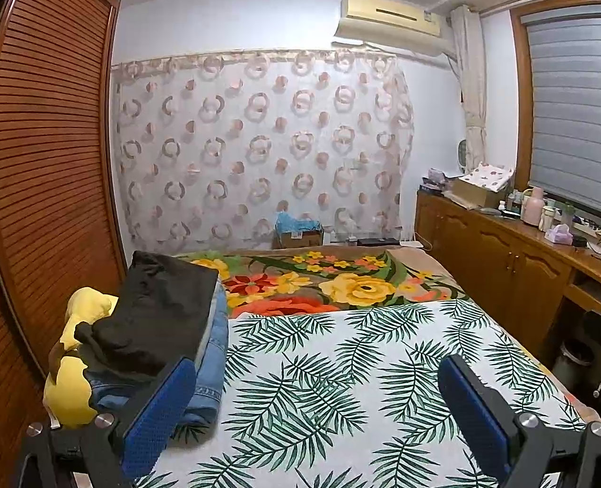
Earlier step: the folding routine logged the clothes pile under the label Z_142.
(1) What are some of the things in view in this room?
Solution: In view are a bed, a pile of folded clothes, a patterned curtain, an air conditioner, a long cabinet, a window blind and two gripper arms.
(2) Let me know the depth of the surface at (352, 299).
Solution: 43.6 inches.
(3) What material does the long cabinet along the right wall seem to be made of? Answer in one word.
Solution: Wood
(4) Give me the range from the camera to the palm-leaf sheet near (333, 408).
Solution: 13.1 inches.
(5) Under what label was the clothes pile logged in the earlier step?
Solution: Label Z_142
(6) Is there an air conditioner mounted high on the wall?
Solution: Yes, there is an air conditioner mounted high on the wall.
